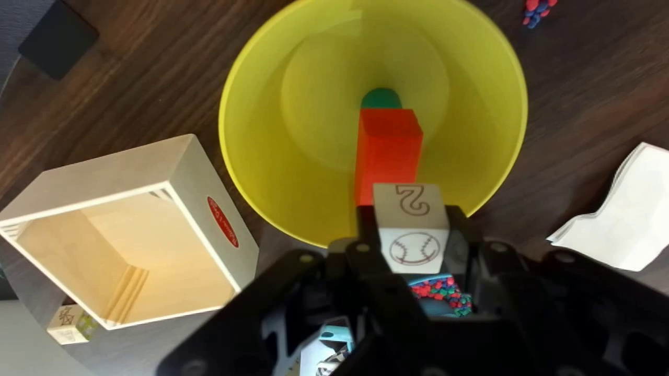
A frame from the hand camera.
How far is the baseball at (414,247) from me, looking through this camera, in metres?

~0.154 m

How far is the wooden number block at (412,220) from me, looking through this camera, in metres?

~0.152 m

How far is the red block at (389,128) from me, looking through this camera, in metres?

~0.193 m

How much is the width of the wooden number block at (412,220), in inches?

~1.1 in

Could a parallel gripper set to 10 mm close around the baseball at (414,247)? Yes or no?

No

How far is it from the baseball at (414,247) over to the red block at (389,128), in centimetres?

~6.7 cm

